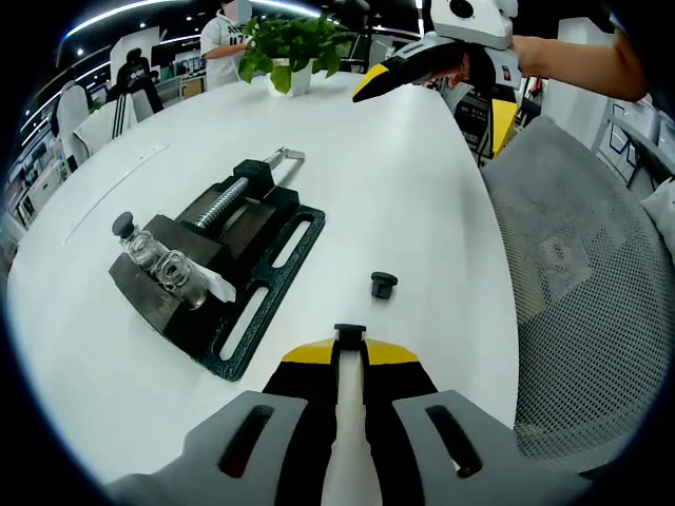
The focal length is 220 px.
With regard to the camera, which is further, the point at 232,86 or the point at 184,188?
the point at 232,86

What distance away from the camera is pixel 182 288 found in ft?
0.30

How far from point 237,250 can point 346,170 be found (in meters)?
0.18

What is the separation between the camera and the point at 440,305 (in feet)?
0.52

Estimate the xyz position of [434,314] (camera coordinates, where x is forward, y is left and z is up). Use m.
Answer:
(0.151, -0.066, -0.051)

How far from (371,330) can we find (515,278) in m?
0.17

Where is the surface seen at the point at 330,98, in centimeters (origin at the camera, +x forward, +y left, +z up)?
(53.6, 3.9, 42.2)

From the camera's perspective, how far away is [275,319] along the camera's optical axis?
0.446 feet

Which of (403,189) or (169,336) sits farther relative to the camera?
(403,189)

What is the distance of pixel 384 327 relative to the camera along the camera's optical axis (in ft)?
0.46

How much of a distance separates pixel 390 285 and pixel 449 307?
0.06 meters

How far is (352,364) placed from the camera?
123 mm

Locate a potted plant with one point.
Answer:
(284, 46)

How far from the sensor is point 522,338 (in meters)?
0.14

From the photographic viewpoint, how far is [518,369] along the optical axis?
4.64 inches

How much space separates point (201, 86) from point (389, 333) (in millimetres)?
4263

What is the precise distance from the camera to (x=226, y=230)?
15.1 cm

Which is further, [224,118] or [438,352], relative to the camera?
[224,118]
